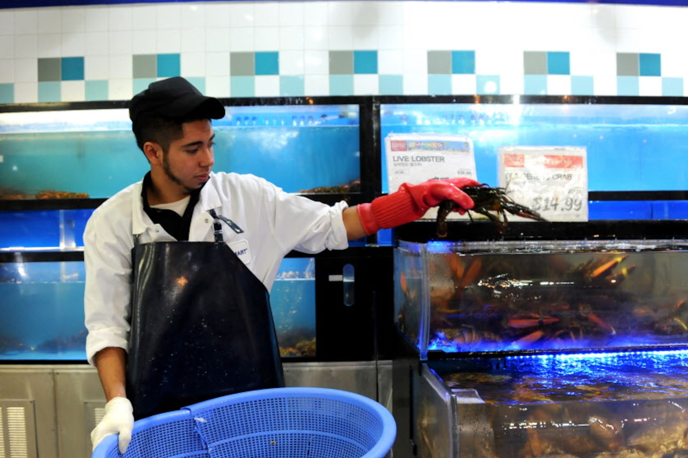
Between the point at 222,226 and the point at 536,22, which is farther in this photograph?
the point at 536,22

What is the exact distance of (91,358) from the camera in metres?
1.63

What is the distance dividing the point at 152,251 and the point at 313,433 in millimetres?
729

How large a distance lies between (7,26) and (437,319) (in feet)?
10.4

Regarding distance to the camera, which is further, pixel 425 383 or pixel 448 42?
pixel 448 42

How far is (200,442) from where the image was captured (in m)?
1.41

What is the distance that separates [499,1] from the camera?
3193 millimetres

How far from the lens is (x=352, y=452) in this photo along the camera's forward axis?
1.36 metres

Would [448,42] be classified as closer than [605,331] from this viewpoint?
No

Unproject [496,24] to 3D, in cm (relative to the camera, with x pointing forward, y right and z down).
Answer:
(320, 93, -125)

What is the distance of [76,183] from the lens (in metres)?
2.97

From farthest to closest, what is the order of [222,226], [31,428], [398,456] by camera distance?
[31,428], [398,456], [222,226]

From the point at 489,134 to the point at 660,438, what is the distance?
184cm

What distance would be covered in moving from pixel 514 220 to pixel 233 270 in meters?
1.37

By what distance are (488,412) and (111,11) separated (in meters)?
3.07

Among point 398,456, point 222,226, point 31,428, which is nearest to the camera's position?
point 222,226

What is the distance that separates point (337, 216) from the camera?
73.0 inches

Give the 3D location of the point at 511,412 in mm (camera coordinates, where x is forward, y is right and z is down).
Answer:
(1549, 501, 550)

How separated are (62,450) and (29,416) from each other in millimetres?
266

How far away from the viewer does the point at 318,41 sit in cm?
314

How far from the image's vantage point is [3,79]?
315 cm

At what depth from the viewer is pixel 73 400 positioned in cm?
283

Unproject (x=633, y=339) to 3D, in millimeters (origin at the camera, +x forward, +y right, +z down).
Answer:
(1804, 1003, 382)
